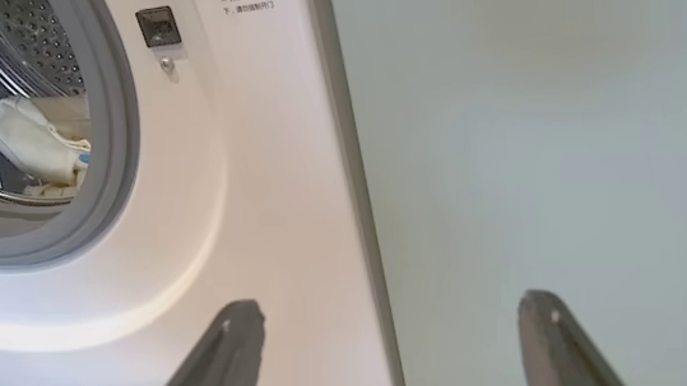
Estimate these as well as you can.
what is distance of the spot at pixel 635,15 to the camera Somewhere near 32.3 cm.
Q: distance between the spot at pixel 604,159 and the spot at pixel 635,15? Just about 8.7 cm.
Please tell me the depth of the spot at pixel 604,159 as seen from the camera. Looks like 37.0 cm.
Need depth of the spot at pixel 641,256 from the camera. Depth: 40.1 cm.
What depth would a depth sensor at the camera report for the spot at pixel 672,238? It's roughly 39.0 cm from the lens.
How far does the spot at pixel 583,270 lie from the point of view of this shot? Somewhere near 41.5 cm.
What's the distance to the spot at pixel 265,1 from the camera position? About 35.5 cm.
